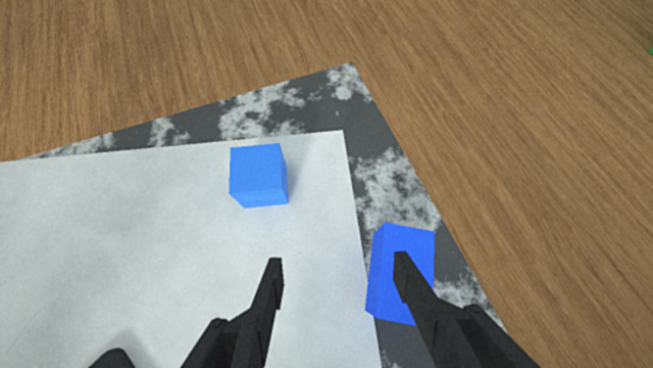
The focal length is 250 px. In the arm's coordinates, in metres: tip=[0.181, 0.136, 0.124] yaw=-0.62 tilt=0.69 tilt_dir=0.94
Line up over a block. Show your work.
Block: at (382, 264)
Going straight down, the gripper lands at: (333, 273)
Error right in the image ≈ 0.037 m
Error up in the image ≈ 0.003 m
Image right, in the arm's axes = (cos(yaw), sin(yaw)) = (cos(-0.62), sin(-0.62)) = (0.814, -0.581)
Image up, in the arm's axes = (-sin(yaw), cos(yaw)) = (0.581, 0.814)
Move = error right × image right + error up × image up = 0.037 × (0.814, -0.581) + 0.003 × (0.581, 0.814) = (0.032, -0.019) m
Target = tip + move = (0.181, 0.136) + (0.032, -0.019) = (0.213, 0.117) m
Length of the move = √(0.032² + (-0.019)²) = 0.037 m
Already lined up (within 0.02 m)? 0.037 ≥ 0.02, so no
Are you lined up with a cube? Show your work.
Cube: at (258, 176)
Going straight down, the gripper lands at: (333, 273)
Error right in the image ≈ -0.068 m
Error up in the image ≈ 0.089 m
Image right, in the arm's axes = (cos(yaw), sin(yaw)) = (cos(-0.62), sin(-0.62)) = (0.814, -0.581)
Image up, in the arm's axes = (-sin(yaw), cos(yaw)) = (0.581, 0.814)
Move = error right × image right + error up × image up = -0.068 × (0.814, -0.581) + 0.089 × (0.581, 0.814) = (-0.004, 0.112) m
Target = tip + move = (0.181, 0.136) + (-0.004, 0.112) = (0.177, 0.248) m
Length of the move = √((-0.004)² + 0.112²) = 0.112 m
Lined up (within 0.02 m)? 0.112 ≥ 0.02, so no
